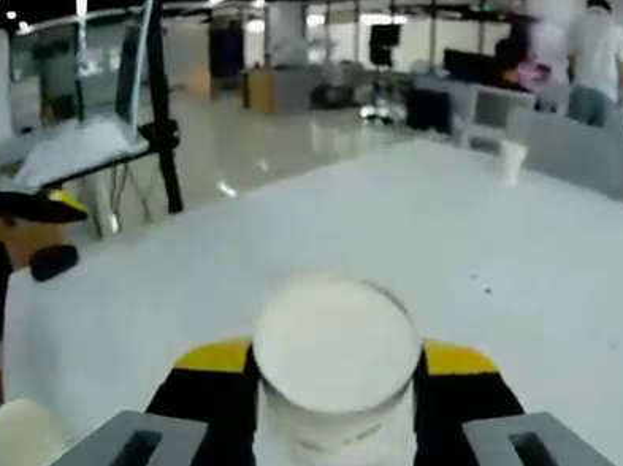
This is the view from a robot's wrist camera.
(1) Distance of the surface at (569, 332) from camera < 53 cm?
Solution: Yes
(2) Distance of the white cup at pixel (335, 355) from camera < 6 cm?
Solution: No
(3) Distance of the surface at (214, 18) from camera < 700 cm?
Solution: Yes
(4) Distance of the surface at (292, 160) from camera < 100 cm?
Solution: No
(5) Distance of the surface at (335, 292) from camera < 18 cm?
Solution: Yes
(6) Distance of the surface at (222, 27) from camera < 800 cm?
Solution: Yes
